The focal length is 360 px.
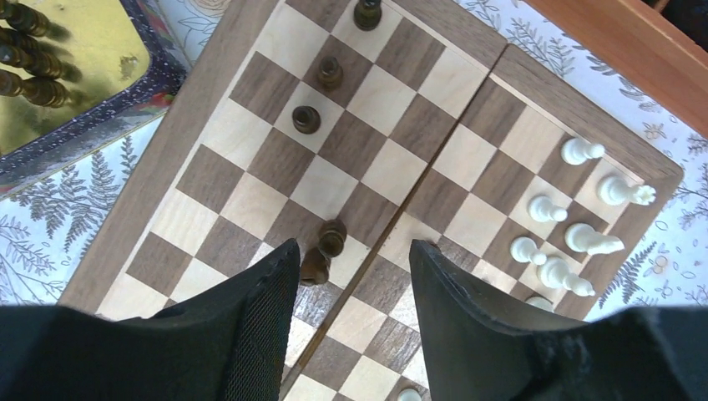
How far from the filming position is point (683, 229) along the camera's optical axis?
10.12 inches

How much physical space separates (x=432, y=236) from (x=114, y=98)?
185 millimetres

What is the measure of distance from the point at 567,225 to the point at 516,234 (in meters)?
0.033

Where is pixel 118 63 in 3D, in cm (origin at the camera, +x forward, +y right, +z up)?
(21.8, -14.5, 8.6)

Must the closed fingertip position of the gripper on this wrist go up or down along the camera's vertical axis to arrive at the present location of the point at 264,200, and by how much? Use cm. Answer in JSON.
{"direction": "up", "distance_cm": 2.0}

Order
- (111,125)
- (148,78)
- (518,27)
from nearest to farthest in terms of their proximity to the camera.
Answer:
(148,78) < (111,125) < (518,27)

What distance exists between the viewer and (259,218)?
0.215 meters

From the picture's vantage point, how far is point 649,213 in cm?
22.8

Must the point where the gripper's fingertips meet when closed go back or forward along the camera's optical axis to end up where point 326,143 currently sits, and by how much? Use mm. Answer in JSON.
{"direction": "forward", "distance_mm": 61}

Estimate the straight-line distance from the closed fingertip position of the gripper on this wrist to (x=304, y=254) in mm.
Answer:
77

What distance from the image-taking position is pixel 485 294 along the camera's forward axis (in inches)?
3.42

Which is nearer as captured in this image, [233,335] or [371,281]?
[233,335]

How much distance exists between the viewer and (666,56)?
0.659 ft

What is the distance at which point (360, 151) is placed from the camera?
21.2 centimetres

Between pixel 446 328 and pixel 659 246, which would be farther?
pixel 659 246

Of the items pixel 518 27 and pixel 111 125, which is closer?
pixel 111 125

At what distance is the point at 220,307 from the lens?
0.078 m

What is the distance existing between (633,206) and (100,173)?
34.1 centimetres

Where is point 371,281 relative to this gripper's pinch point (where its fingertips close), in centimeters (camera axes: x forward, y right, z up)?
(7.4, 1.0, -2.9)

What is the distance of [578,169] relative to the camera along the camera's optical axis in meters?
0.220

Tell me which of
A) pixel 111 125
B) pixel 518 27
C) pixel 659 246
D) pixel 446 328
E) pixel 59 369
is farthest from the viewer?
pixel 659 246

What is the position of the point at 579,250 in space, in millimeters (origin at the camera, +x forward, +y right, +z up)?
(217, 135, -28)

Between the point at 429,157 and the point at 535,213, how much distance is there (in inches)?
2.88

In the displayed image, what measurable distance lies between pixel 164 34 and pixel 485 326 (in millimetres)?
222

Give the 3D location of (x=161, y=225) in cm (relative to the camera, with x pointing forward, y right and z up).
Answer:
(21.3, -11.6, -1.2)

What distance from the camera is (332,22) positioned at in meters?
0.201

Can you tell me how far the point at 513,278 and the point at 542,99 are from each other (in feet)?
0.363
